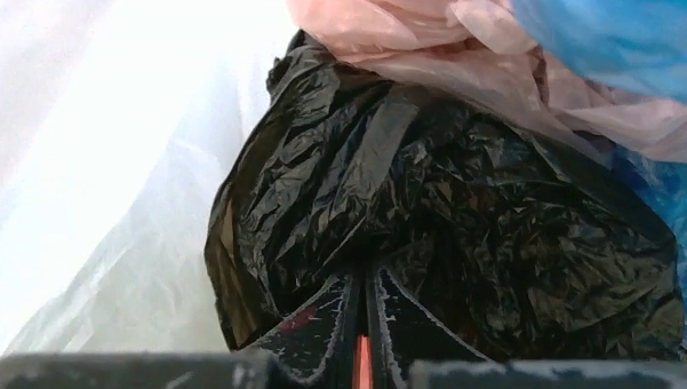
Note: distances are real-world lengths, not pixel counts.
The straight-line distance between point (246, 201) and point (532, 216) is 7 cm.
The distance from the camera to point (354, 89) comes out to 13 cm.
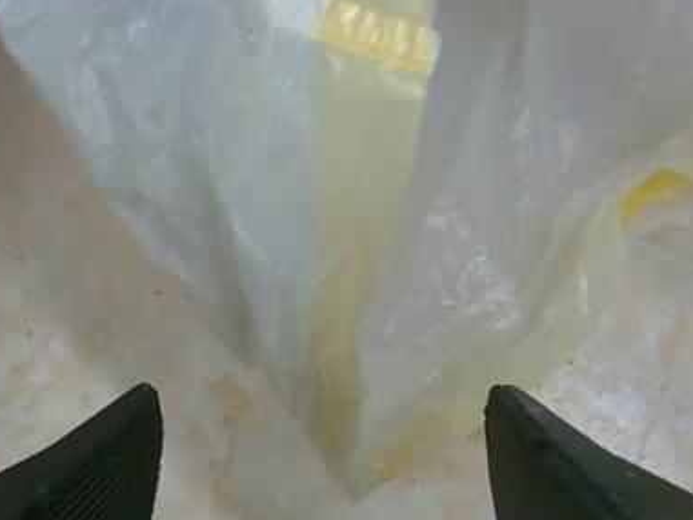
The straight-line distance between point (648, 362) and point (610, 313) is 2 cm.
The distance from the camera to point (233, 411) comes out to 26 cm.
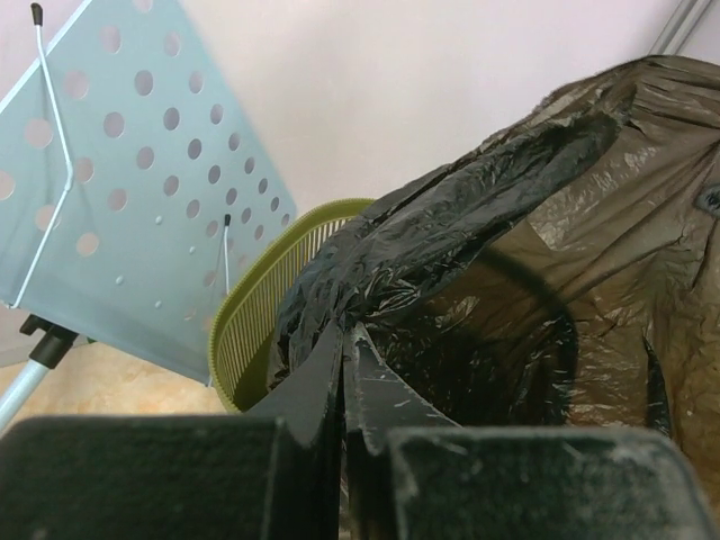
The straight-line distance between point (357, 366) and point (261, 208) is 52 cm.
The distance from the camera to point (235, 316) comes out to 36 cm.
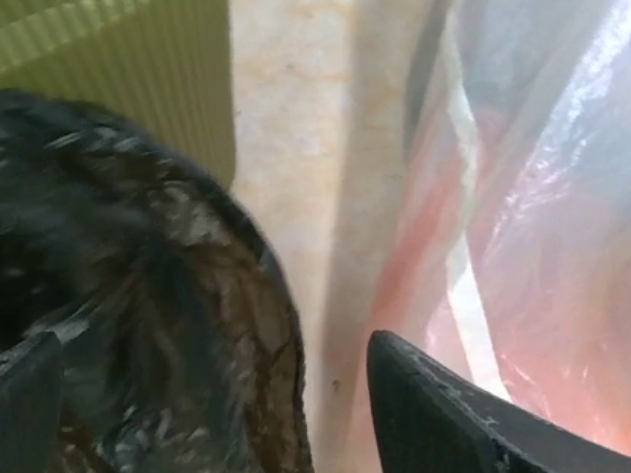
The straight-line distance between point (216, 8) and point (189, 130) is 6 cm.
The distance from the camera to point (630, 309) comes out to 23 cm.
